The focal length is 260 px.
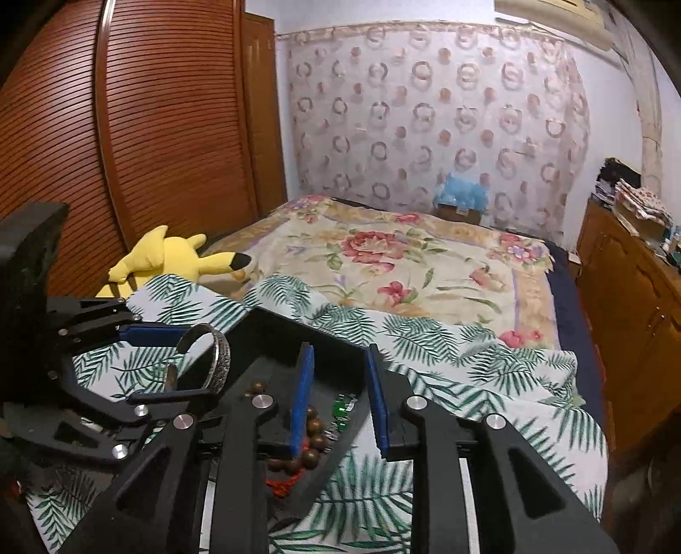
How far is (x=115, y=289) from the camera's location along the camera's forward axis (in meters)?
0.524

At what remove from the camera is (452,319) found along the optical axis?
67.4cm

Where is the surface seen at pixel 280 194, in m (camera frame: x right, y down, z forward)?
(-0.524, -0.824, 2.191)

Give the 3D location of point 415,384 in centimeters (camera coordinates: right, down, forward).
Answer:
(6.8, 8.6, 21.8)

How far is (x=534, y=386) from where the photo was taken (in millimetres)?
304

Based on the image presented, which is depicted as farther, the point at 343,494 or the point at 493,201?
the point at 493,201

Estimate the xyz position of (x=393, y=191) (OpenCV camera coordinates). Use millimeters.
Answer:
(414, -733, 1888)

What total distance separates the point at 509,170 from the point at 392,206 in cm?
96.0

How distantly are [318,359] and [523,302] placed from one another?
31.01 inches

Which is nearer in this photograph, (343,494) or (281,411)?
(281,411)

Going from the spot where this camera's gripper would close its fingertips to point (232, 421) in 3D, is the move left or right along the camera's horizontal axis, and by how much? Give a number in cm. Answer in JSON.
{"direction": "left", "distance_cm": 3.3}

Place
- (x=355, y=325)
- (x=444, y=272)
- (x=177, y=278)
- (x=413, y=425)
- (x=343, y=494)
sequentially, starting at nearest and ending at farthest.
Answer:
(x=413, y=425) → (x=343, y=494) → (x=177, y=278) → (x=355, y=325) → (x=444, y=272)

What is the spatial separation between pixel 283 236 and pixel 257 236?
4.45 inches

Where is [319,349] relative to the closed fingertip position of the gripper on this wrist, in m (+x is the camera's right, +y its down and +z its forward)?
(-0.017, 0.013, 0.079)

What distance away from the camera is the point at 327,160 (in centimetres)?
197.8

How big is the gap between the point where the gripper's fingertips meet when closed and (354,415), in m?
0.046

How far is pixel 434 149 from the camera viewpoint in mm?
1576

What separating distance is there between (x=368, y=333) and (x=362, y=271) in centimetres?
30.7

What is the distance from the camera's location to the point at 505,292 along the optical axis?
0.750 metres

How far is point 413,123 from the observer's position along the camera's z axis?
1.532 metres

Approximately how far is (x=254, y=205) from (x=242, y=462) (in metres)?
1.413

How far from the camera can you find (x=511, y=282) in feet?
2.610

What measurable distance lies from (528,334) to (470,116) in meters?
1.509

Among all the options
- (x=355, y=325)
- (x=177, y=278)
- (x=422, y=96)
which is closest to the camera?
(x=177, y=278)

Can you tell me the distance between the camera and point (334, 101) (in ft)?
5.428

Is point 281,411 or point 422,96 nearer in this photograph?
point 281,411

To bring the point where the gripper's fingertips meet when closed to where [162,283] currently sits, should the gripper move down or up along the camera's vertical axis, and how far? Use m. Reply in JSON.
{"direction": "up", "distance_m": 0.044}
